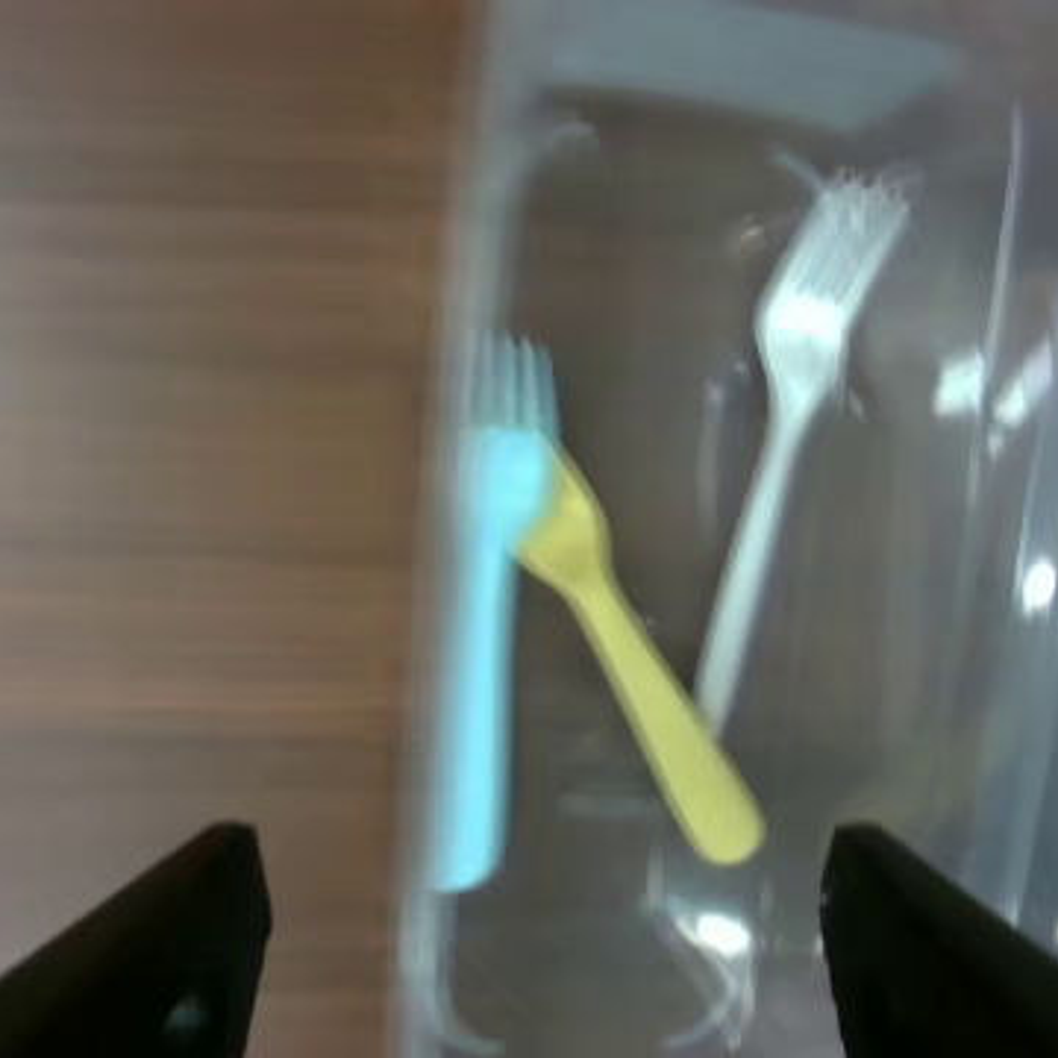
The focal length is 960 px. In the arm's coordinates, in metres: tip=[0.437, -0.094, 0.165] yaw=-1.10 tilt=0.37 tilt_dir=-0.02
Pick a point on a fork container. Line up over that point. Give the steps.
Fork container: at (665, 113)
Going straight down, the gripper lands at: (440, 566)
Gap right in the image ≈ 0.063 m
Gap up in the image ≈ 0.126 m
Image right, in the arm's axes = (cos(yaw), sin(yaw)) = (cos(-1.10), sin(-1.10)) = (0.454, -0.891)
Image up, in the arm's axes = (-sin(yaw), cos(yaw)) = (0.891, 0.454)
Move = gap right × image right + gap up × image up = 0.063 × (0.454, -0.891) + 0.126 × (0.891, 0.454) = (0.141, 0.001) m
Goal = tip + move = (0.437, -0.094) + (0.141, 0.001) = (0.578, -0.093) m
Length of the move = √(0.141² + 0.001²) = 0.141 m
Lined up already (within 0.02 m)? 0.141 ≥ 0.02, so no
